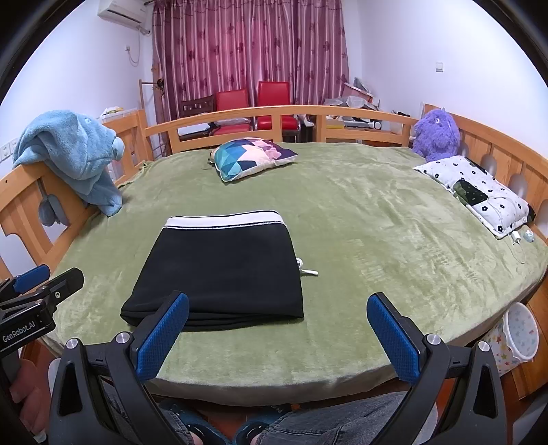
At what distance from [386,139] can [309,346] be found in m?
1.43

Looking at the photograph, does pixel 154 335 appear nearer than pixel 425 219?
Yes

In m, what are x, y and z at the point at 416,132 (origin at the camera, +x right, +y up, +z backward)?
(0.948, 0.687, -1.106)

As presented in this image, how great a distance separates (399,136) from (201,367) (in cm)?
163.5

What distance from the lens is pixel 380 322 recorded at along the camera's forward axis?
0.304ft

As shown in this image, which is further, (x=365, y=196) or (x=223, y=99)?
(x=223, y=99)

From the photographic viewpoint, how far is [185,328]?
0.33 meters

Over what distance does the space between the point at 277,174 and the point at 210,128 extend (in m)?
1.45

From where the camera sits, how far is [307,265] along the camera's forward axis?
449 mm

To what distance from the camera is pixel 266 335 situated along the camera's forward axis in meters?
0.32

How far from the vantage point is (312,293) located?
0.39 m

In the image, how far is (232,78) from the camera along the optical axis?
75.97 inches

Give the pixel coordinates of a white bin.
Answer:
[518,332]

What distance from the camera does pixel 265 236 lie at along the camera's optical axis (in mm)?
445

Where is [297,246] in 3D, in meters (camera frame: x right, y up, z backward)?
(0.046, -0.031, -0.502)

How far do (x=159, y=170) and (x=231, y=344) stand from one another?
1.08m

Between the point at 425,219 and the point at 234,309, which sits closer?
the point at 234,309

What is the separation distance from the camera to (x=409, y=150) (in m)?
1.20
